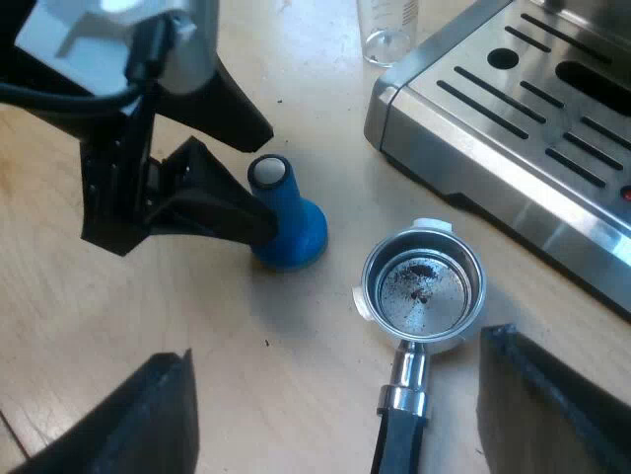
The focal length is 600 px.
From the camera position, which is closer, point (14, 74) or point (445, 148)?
point (14, 74)

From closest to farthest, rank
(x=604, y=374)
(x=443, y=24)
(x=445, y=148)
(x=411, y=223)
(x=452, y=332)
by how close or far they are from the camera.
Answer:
(x=452, y=332) → (x=604, y=374) → (x=445, y=148) → (x=411, y=223) → (x=443, y=24)

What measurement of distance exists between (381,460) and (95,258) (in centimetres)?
22.9

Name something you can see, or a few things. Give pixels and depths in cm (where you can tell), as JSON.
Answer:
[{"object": "glass", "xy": [387, 30]}, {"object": "machine", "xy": [513, 128], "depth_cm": 34.5}, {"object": "holder", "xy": [422, 286], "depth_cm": 30.9}, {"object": "desk", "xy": [296, 365], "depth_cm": 34.3}]

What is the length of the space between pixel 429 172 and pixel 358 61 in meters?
0.139

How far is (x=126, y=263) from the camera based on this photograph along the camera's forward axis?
15.40 inches

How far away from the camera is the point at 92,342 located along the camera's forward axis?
1.197 feet

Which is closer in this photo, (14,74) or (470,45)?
(14,74)

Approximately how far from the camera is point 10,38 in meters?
0.230

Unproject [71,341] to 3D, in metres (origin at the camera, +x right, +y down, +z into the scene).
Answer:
(-0.153, 0.056, 0.367)

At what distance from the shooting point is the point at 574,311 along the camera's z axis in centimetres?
34.2

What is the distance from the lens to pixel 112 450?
0.078 metres

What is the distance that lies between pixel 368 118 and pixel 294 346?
0.154 m

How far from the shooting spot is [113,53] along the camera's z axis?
245 millimetres

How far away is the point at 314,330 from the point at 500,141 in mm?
151

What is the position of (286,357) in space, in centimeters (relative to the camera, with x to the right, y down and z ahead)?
(-2.2, 6.3, 34.6)

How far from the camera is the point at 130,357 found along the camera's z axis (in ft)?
1.171

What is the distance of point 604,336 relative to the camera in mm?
333
